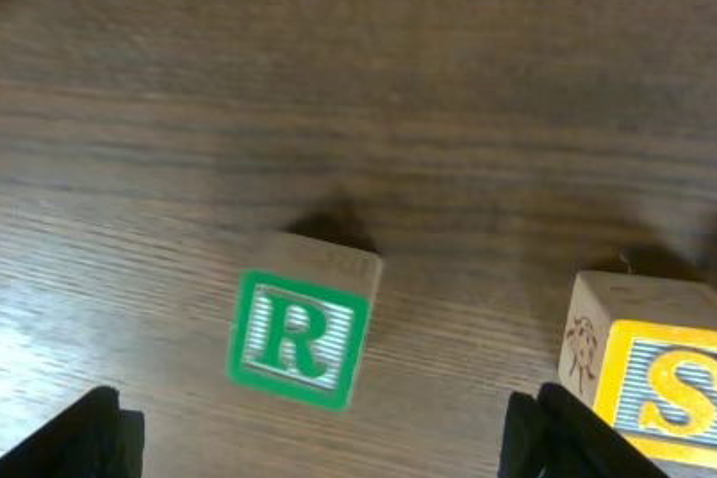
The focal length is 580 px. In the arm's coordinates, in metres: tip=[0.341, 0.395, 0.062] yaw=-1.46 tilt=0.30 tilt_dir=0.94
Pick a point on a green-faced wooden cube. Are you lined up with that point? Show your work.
Green-faced wooden cube: pixel (309, 284)
Spot straight below the gripper: (328, 329)
Error right in the image ≈ -0.004 m
Error up in the image ≈ 0.010 m
Image right, in the arm's axes = (cos(yaw), sin(yaw)) = (cos(-1.46), sin(-1.46)) = (0.111, -0.994)
Image up, in the arm's axes = (-sin(yaw), cos(yaw)) = (0.994, 0.111)
Move = error right × image right + error up × image up = -0.004 × (0.111, -0.994) + 0.010 × (0.994, 0.111) = (0.009, 0.005) m
Goal = tip + move = (0.341, 0.395) + (0.009, 0.005) = (0.350, 0.400) m
Distance to move = √(0.009² + 0.005²) = 0.010 m
Lined up (within 0.02 m)? 0.010 < 0.02, so yes
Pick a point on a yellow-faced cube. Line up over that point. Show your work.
Yellow-faced cube: pixel (666, 364)
Spot straight below the gripper: (328, 329)
Error right in the image ≈ 0.069 m
Error up in the image ≈ -0.001 m
Image right, in the arm's axes = (cos(yaw), sin(yaw)) = (cos(-1.46), sin(-1.46)) = (0.111, -0.994)
Image up, in the arm's axes = (-sin(yaw), cos(yaw)) = (0.994, 0.111)
Move = error right × image right + error up × image up = 0.069 × (0.111, -0.994) + (-0.001) × (0.994, 0.111) = (0.007, -0.069) m
Goal = tip + move = (0.341, 0.395) + (0.007, -0.069) = (0.348, 0.326) m
Distance to move = √(0.007² + (-0.069)²) = 0.069 m
Lined up before the move (within 0.02 m)? 0.069 ≥ 0.02, so no
